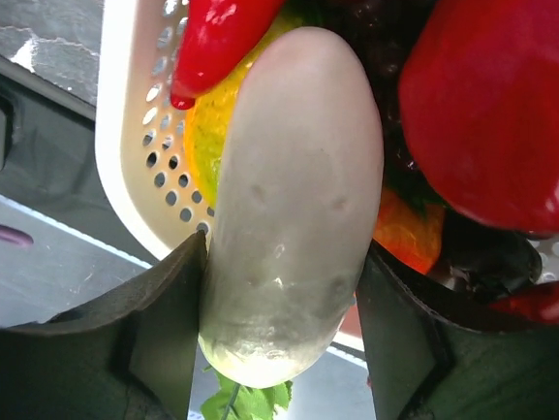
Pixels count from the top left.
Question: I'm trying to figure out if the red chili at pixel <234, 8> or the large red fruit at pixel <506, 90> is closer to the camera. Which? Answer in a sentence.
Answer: The nearer to the camera, of the red chili at pixel <234, 8> and the large red fruit at pixel <506, 90>, is the large red fruit.

